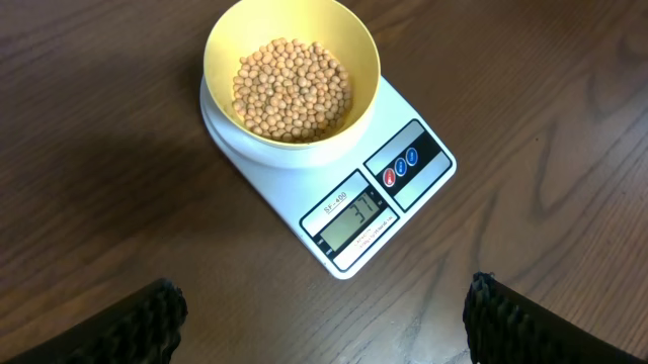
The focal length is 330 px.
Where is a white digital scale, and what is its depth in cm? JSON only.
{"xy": [345, 193], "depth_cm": 26.9}
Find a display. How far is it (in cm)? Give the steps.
Position in the image: (360, 210)
Edges: (327, 242), (373, 200)
Span in the image = sqrt((373 - 327)**2 + (242 - 200)**2) = 62 px
Physical span ~ 5.1 cm
Depth = focal length * physical span / span in the image = 330 * 5.1 / 62 = 27.1 cm
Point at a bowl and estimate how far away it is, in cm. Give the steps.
Position in the image: (259, 20)
Edges: (205, 74), (379, 74)
Span in the image = 379 - 205 = 174 px
Physical span ~ 11.7 cm
Depth = focal length * physical span / span in the image = 330 * 11.7 / 174 = 22.2 cm
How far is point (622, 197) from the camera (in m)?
0.330
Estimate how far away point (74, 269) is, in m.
0.247
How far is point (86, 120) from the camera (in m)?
0.275
